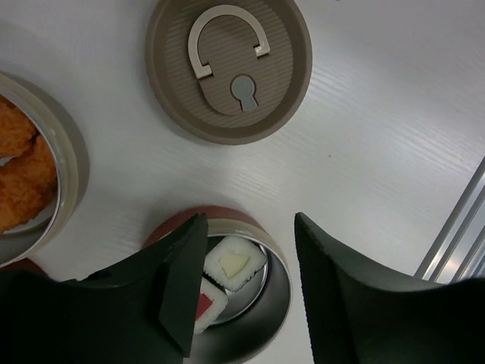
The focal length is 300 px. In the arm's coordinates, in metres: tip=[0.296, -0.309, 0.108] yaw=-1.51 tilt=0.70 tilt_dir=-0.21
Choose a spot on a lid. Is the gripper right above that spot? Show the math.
Lid: at (229, 64)
Going straight down, the gripper lands at: (225, 184)
Error right in the image ≈ 0.002 m
Error up in the image ≈ 0.088 m
Image right, in the arm's axes = (cos(yaw), sin(yaw)) = (cos(-1.51), sin(-1.51)) = (0.061, -0.998)
Image up, in the arm's axes = (-sin(yaw), cos(yaw)) = (0.998, 0.061)
Move = error right · image right + error up · image up = 0.002 · (0.061, -0.998) + 0.088 · (0.998, 0.061) = (0.088, 0.003) m
Goal = tip + move = (0.296, -0.309) + (0.088, 0.003) = (0.384, -0.306) m
Length of the move = √(0.088² + 0.003²) = 0.088 m
Lined up (within 0.02 m)? 0.088 ≥ 0.02, so no
